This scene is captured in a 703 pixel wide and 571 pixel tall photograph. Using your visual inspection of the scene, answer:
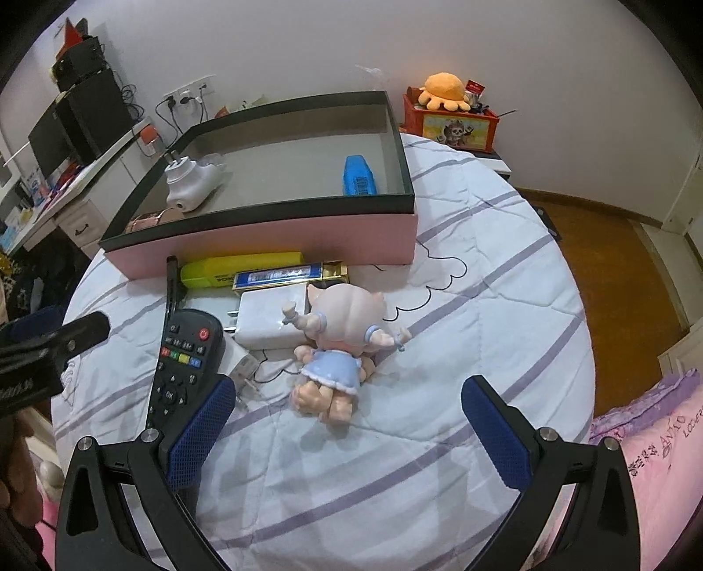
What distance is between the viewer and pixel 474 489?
0.347 ft

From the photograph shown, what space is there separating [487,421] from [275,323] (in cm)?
12.2

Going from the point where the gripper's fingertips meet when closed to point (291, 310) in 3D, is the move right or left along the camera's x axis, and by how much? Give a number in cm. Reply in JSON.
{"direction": "left", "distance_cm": 2.7}

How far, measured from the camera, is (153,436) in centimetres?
6.1

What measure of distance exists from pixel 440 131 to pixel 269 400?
0.988 meters

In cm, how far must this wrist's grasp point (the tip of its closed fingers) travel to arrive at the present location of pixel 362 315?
3.1

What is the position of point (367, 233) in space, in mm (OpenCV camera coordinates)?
(13, -43, 167)

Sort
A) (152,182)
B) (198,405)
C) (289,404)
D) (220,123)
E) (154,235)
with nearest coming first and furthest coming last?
1. (198,405)
2. (289,404)
3. (154,235)
4. (152,182)
5. (220,123)

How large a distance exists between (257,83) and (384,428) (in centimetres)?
119.5

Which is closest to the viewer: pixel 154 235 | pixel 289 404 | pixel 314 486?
pixel 314 486

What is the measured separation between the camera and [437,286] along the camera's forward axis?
0.176 m

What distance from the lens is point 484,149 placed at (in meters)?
0.818

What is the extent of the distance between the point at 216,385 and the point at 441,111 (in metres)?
0.988

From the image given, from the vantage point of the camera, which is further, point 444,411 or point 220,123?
point 220,123

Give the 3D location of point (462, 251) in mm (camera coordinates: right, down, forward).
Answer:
(87, -38, 189)

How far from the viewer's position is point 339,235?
0.557 ft

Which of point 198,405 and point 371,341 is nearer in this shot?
point 198,405

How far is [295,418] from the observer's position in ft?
0.462

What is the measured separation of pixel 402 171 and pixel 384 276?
0.077 meters

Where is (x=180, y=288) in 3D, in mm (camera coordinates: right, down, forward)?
(-132, -10, 188)

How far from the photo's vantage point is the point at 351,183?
21.7 cm

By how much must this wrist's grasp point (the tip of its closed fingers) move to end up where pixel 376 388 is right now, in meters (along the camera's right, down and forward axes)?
(0.016, 0.012, 0.016)

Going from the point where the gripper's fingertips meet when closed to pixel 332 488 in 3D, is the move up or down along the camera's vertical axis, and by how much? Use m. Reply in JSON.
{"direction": "down", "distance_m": 0.061}

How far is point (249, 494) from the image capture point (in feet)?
0.383

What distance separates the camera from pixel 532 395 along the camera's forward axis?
0.418 feet

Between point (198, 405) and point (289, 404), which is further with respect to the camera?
point (289, 404)

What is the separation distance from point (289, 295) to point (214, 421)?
9.3cm
